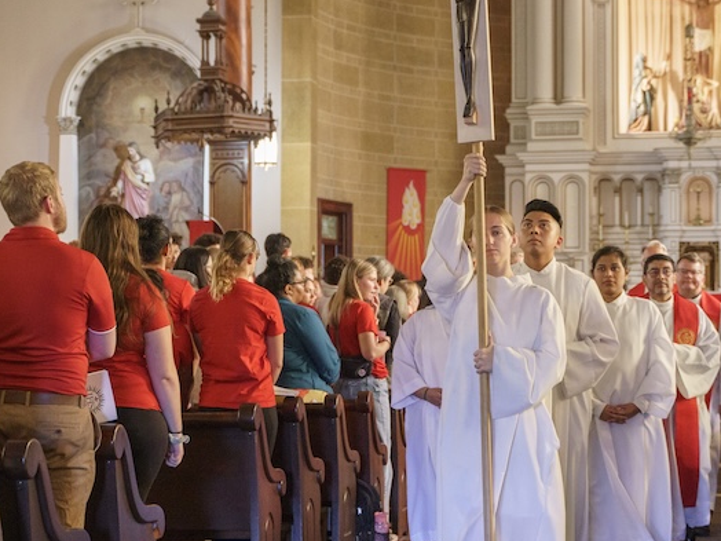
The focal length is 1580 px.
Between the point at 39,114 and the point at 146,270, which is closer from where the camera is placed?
the point at 146,270

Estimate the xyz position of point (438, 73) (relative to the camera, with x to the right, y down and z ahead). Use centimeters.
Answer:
(101, -255, 2049)

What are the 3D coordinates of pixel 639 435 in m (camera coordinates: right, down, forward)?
(1.44, 0.85, 8.13)

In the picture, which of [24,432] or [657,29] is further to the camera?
[657,29]

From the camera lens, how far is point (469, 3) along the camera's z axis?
594 centimetres

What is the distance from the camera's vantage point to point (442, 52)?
67.4 ft

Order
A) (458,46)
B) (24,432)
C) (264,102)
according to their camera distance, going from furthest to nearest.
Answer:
(264,102) → (458,46) → (24,432)

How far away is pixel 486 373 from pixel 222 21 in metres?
9.85

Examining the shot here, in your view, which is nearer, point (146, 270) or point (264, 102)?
point (146, 270)

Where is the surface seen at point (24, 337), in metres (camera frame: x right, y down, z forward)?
(-1.06, 0.21, 4.96)

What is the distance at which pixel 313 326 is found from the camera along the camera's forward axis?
27.2ft

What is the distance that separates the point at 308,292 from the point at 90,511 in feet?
11.8

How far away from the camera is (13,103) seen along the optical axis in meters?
18.8

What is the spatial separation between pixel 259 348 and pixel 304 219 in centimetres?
1064

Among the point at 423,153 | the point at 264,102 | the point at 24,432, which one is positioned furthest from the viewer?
the point at 423,153

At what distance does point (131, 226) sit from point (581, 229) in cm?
1382

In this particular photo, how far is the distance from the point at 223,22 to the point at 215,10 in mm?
846

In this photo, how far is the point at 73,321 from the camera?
501 centimetres

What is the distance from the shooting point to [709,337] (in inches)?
374

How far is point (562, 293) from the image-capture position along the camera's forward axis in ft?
23.2

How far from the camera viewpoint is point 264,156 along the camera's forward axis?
17.2m

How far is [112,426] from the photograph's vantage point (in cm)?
543

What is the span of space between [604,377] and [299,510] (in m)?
1.75
